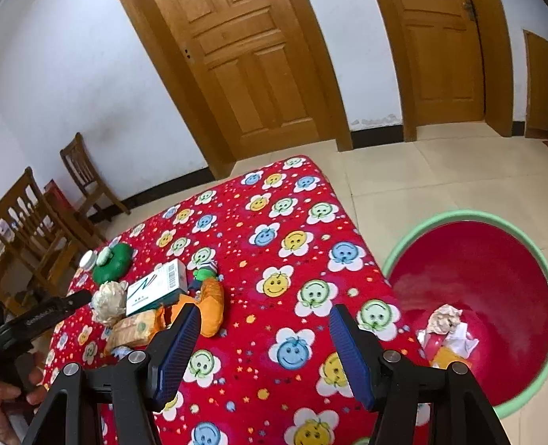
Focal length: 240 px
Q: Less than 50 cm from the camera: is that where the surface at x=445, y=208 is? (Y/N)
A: N
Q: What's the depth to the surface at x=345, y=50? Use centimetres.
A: Around 105.1 cm
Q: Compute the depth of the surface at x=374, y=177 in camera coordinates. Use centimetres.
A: Around 120.8 cm
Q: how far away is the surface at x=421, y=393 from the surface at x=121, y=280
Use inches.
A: Around 16.3 in
